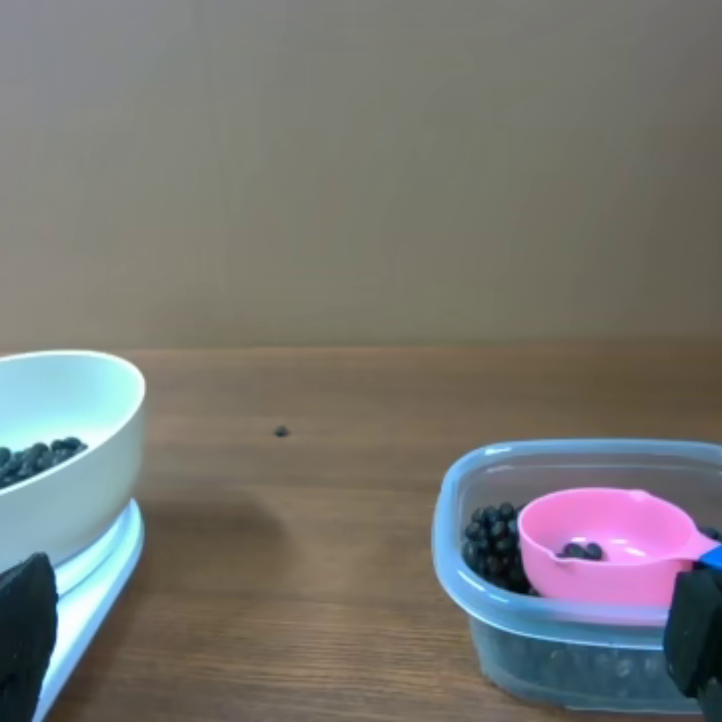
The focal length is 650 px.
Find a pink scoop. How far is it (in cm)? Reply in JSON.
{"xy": [648, 538], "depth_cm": 29.6}
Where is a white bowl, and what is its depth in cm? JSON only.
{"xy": [11, 402], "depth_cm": 40.3}
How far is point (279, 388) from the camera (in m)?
0.568
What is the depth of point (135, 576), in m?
0.368
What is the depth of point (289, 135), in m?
0.567
